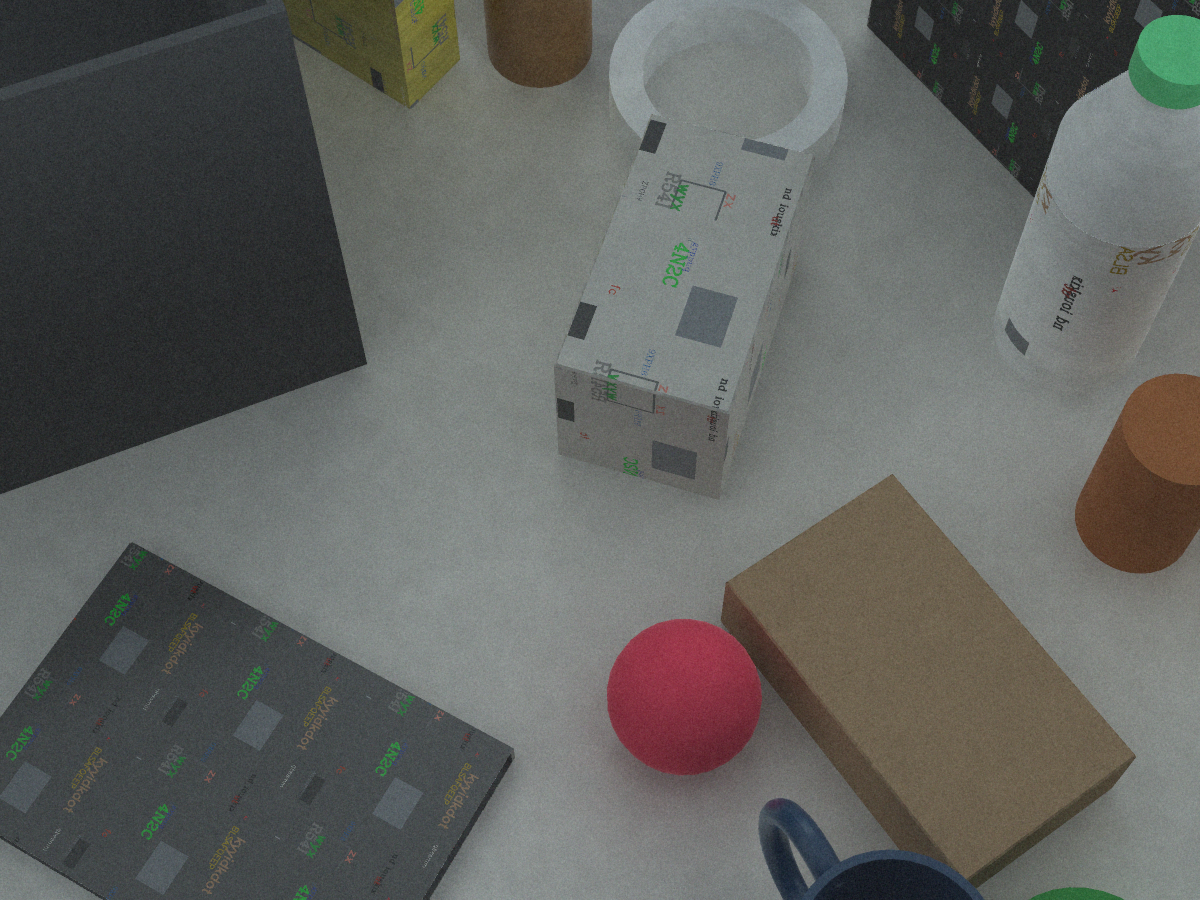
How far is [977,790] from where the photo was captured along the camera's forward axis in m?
0.654

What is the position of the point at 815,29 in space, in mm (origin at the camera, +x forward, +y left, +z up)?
(832, -96, 188)

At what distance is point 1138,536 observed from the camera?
707mm

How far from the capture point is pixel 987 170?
2.708 feet

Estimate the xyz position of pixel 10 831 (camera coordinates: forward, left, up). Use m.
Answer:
(0.676, 0.214, -0.139)

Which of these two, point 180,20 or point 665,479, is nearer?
point 665,479

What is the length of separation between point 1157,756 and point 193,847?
359mm

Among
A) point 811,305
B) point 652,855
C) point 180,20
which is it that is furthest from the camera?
point 180,20

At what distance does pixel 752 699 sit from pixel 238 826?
192 millimetres

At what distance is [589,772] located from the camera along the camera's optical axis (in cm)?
69.7

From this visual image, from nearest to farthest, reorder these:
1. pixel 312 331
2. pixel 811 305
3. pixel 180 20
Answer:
pixel 312 331 → pixel 811 305 → pixel 180 20

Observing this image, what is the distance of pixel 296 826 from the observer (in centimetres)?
67.6

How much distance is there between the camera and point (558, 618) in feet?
2.384

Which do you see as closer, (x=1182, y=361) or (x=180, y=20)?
(x=1182, y=361)

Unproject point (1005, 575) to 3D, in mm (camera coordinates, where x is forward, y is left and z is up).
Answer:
(734, -160, -50)

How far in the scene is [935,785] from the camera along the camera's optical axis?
2.147 feet

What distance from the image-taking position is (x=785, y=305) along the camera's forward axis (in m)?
0.793

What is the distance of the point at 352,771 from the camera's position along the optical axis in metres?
0.686

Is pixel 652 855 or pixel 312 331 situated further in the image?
pixel 312 331

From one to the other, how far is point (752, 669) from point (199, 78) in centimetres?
28.1

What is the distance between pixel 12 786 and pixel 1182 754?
1.428 ft

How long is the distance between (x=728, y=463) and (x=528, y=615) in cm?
10.0

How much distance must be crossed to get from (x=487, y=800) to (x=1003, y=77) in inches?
14.61
